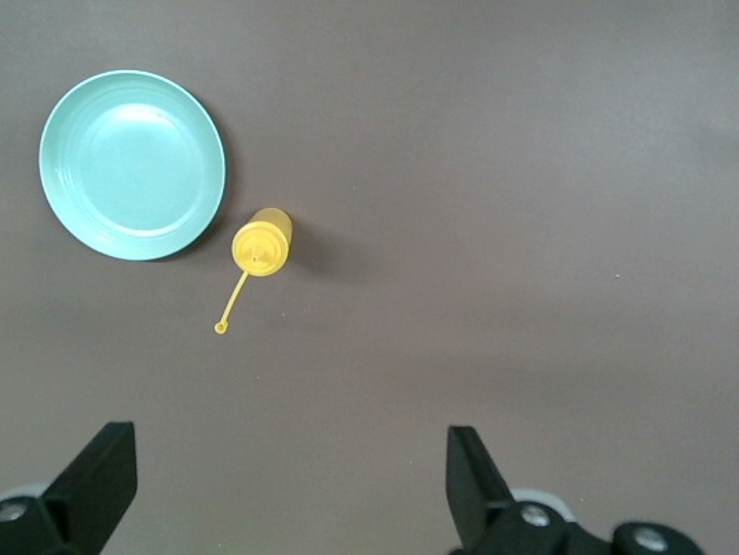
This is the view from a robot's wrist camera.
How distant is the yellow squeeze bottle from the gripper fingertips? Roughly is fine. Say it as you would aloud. Twenty-nine centimetres.
